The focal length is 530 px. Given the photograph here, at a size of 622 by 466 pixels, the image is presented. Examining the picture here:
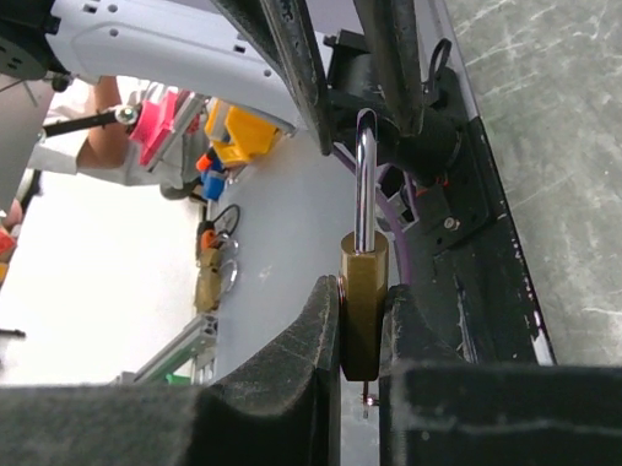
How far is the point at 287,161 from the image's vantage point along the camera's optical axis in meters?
0.80

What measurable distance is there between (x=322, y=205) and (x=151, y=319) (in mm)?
1460

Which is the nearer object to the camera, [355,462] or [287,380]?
[287,380]

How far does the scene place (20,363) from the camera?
91.56 inches

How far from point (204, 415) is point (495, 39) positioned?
1.736 feet

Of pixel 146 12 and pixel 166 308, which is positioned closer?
pixel 146 12

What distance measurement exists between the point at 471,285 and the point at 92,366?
2266mm

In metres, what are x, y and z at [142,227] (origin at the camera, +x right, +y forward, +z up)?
(-0.664, 2.277, 0.024)

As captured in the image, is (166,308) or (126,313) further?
(126,313)

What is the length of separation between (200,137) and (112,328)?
1220mm

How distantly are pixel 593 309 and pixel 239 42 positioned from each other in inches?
12.30

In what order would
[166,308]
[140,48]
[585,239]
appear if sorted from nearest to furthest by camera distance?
1. [585,239]
2. [140,48]
3. [166,308]

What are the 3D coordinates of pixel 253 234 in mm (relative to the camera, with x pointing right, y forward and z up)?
(-82, 817, -2)

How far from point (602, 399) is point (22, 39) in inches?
17.54

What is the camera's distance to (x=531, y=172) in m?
0.40

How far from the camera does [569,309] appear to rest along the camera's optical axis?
13.34 inches

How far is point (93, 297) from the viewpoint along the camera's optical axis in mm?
2435

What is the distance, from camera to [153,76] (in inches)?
16.71

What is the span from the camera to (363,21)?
4.84 inches

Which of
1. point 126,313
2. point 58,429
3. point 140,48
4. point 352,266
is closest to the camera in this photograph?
point 58,429

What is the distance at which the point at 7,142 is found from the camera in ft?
2.82

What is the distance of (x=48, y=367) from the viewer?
2343mm

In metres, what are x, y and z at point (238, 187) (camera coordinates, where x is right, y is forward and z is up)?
(-0.118, 0.928, 0.078)
